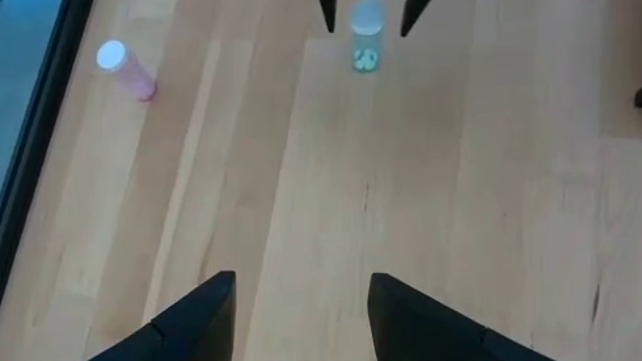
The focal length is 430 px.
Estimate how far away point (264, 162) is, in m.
0.370
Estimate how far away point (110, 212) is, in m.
0.391
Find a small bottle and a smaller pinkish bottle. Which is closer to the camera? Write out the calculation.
Small bottle: pixel (368, 8), depth: about 31.1 cm
Smaller pinkish bottle: pixel (118, 61), depth: about 35.3 cm
Compare the depths: 31.1 < 35.3
Closer: small bottle
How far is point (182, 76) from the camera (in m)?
0.409
